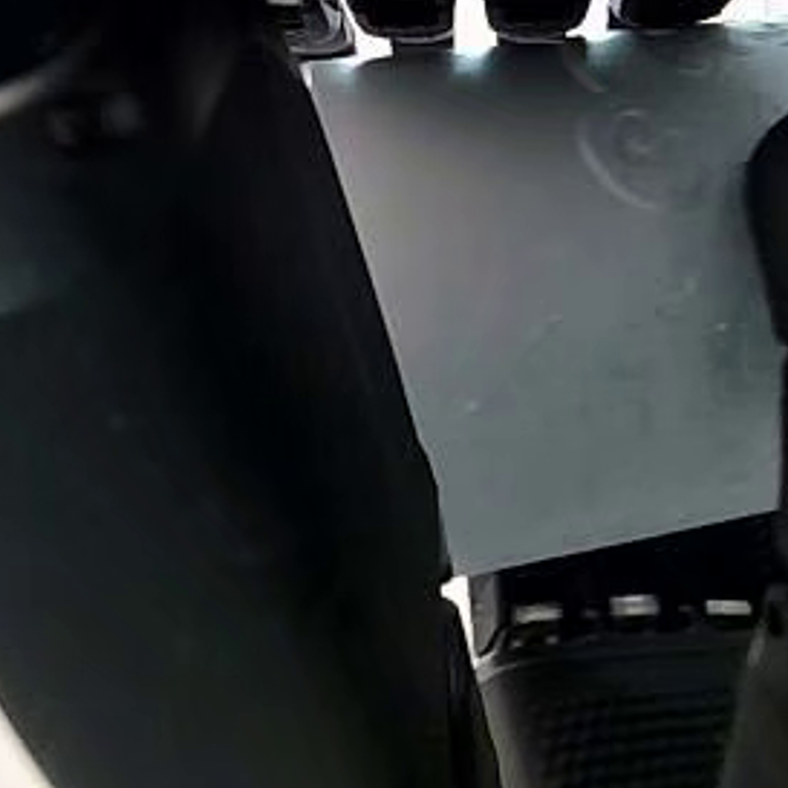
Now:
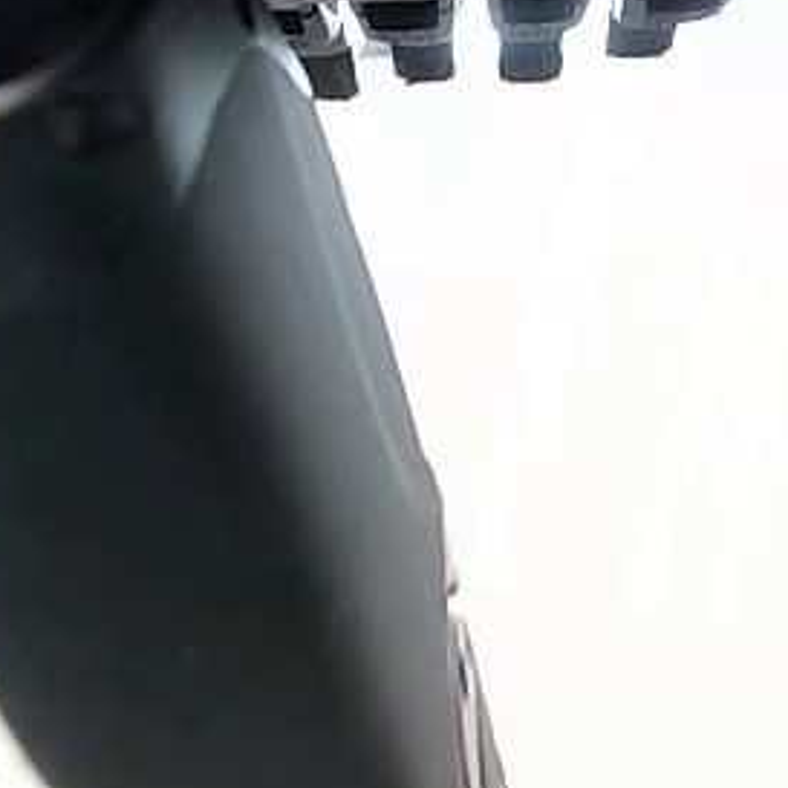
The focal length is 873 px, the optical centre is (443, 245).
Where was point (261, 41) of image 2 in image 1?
on the gripper
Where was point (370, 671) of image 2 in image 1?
on the gripper
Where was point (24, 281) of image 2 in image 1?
on the gripper
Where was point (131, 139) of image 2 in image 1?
on the gripper
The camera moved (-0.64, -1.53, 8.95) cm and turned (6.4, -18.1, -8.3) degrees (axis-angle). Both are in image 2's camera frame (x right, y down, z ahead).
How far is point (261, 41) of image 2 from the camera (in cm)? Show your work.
In image 1: it moves with the camera, so can't triangulate
Depth ~ 6.9 cm
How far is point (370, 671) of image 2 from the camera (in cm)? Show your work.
In image 1: it moves with the camera, so can't triangulate
Depth ~ 6.6 cm
